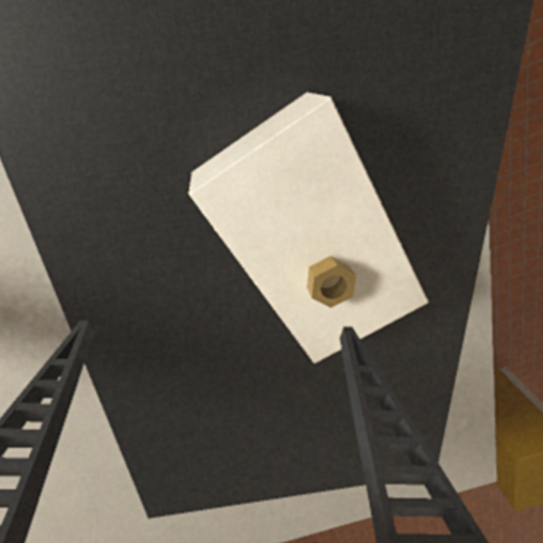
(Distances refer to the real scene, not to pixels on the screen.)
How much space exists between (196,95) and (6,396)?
1.215ft

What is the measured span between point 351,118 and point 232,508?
20.89 inches

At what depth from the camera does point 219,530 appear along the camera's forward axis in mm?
558

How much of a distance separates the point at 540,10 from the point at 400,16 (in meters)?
1.138

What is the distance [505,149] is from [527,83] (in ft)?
0.608

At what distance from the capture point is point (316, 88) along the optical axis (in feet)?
0.977

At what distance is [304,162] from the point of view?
257 millimetres

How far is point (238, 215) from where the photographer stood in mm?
266

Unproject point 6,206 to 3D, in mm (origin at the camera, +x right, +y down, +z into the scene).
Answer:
(-223, -54, 299)

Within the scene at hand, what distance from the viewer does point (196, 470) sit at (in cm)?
48.8

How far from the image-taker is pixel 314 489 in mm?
542

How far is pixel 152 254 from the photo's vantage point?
1.114 ft

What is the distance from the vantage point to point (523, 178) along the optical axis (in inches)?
51.60

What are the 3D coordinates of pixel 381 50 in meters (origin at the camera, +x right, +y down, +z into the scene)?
(0.081, -0.167, 0.293)
